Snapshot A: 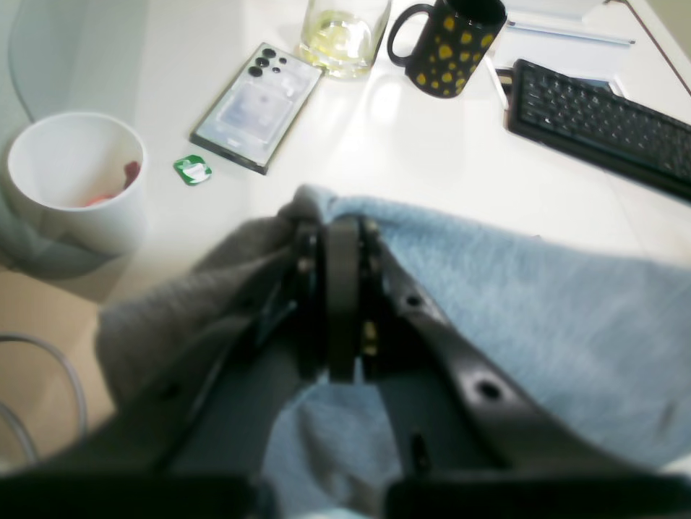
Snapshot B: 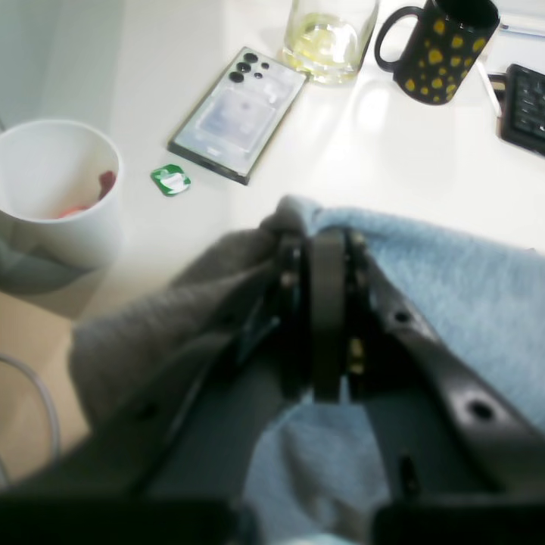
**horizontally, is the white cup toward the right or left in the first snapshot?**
left

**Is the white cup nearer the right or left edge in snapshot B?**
left

